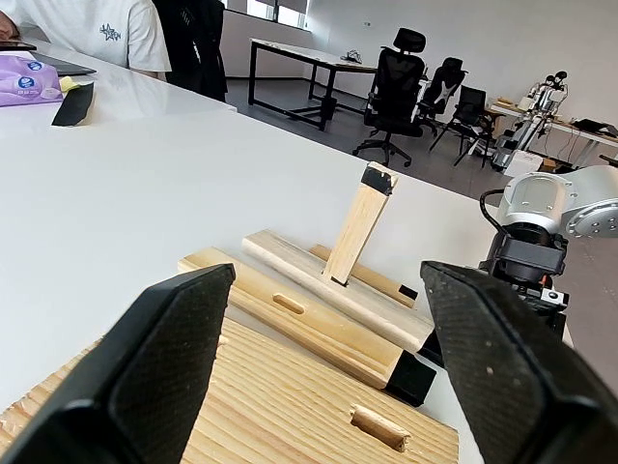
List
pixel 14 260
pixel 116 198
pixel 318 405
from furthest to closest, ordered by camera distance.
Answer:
pixel 116 198
pixel 14 260
pixel 318 405

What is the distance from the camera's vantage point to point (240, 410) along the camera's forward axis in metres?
0.179

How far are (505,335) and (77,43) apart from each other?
134.8 cm

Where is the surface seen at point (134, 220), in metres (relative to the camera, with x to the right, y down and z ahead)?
(-0.211, -0.035, 0.337)

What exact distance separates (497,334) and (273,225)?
0.347 metres

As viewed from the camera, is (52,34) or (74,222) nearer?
(74,222)

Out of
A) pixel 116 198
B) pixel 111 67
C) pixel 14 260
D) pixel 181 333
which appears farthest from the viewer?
pixel 111 67

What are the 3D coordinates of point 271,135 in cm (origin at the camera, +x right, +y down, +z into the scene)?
(-10.9, -26.8, 68.0)

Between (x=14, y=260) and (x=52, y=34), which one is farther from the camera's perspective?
(x=52, y=34)

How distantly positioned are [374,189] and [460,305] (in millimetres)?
176

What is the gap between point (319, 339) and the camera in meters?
0.242

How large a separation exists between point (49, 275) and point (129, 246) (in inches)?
2.67

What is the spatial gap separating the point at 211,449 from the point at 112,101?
0.746m

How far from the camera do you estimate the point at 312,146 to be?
0.684m

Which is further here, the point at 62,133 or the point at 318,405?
the point at 62,133

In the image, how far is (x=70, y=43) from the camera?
2.994 ft

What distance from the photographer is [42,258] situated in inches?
10.59

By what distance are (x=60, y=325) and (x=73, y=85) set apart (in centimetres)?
65.8

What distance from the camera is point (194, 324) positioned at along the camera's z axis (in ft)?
0.239

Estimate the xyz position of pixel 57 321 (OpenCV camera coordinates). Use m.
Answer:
(-0.202, 0.054, 0.226)

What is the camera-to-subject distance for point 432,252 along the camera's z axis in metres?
0.430

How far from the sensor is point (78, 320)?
0.757 ft

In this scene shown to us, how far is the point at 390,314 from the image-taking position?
0.915 ft
